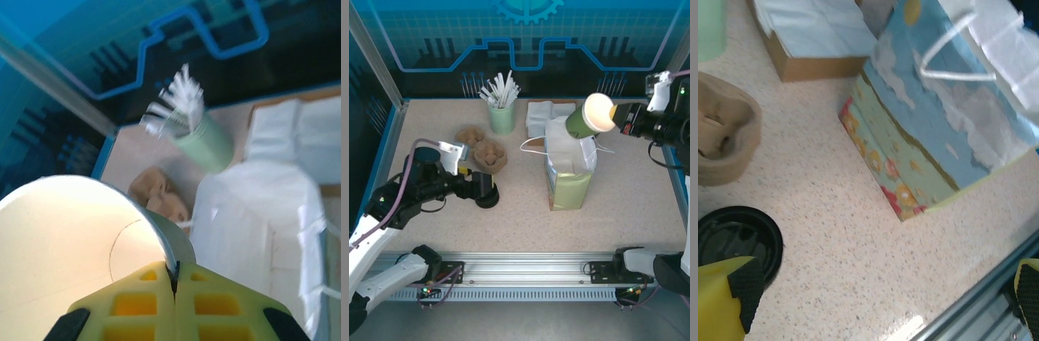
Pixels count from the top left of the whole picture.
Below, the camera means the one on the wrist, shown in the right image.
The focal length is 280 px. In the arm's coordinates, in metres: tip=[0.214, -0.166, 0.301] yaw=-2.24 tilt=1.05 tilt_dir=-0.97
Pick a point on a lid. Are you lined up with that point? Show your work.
Lid: pixel (730, 245)
Going straight down, the gripper lands at: (773, 304)
Gap right in the image: about -0.059 m
Gap up in the image: about 0.052 m
Image right, in the arm's axes = (cos(yaw), sin(yaw)) = (cos(-2.24), sin(-2.24)) = (-0.620, -0.784)
Image up, in the arm's axes = (-sin(yaw), cos(yaw)) = (0.784, -0.620)
Move = gap right * image right + gap up * image up = -0.059 * (-0.620, -0.784) + 0.052 * (0.784, -0.620) = (0.077, 0.014) m
Goal = tip + move = (0.214, -0.166) + (0.077, 0.014) = (0.291, -0.152) m
Length of the move = sqrt(0.077^2 + 0.014^2) = 0.078 m
Lined up (within 0.02 m)? 0.078 >= 0.02, so no
